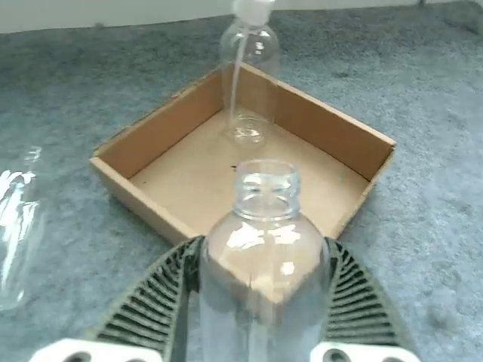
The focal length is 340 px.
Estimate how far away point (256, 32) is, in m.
0.220
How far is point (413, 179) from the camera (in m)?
0.281
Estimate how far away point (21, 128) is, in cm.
29.1
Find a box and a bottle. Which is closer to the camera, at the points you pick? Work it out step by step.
Box: pixel (168, 165), depth ~ 27.4 cm
Bottle: pixel (249, 47), depth ~ 22.6 cm
Comparison: 22.6 < 27.4
Answer: bottle
